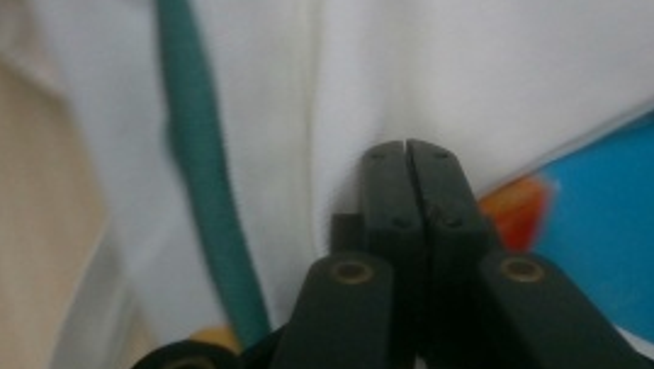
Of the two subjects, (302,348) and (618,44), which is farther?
(618,44)

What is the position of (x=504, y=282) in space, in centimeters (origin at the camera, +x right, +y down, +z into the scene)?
(2.3, 1.3, 6.7)

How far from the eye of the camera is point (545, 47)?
0.170 m

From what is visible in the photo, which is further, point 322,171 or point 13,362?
point 13,362

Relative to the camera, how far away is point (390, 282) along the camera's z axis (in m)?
0.069

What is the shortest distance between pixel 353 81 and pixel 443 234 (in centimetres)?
5.6

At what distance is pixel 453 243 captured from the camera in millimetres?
78

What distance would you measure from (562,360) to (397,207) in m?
0.037

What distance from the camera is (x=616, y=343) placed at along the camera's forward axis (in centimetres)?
5.6

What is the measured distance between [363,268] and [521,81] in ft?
0.396

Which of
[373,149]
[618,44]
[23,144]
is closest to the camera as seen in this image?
[373,149]

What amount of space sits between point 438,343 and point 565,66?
0.409 feet

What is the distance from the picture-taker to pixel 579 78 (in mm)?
167

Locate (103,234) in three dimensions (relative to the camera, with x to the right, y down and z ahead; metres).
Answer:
(-0.092, 0.020, 0.225)

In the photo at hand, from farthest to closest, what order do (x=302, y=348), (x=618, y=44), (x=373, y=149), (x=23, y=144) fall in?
(x=23, y=144)
(x=618, y=44)
(x=373, y=149)
(x=302, y=348)

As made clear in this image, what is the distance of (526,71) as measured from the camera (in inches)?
6.65

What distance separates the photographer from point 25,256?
22.8 cm

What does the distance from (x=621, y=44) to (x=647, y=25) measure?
12 millimetres

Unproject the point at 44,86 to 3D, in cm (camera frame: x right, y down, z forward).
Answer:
(-13.1, -4.6, 25.0)

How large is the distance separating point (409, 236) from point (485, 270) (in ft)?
0.043

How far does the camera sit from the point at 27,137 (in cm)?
24.4

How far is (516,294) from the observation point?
65mm

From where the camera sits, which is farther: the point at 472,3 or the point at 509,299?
the point at 472,3
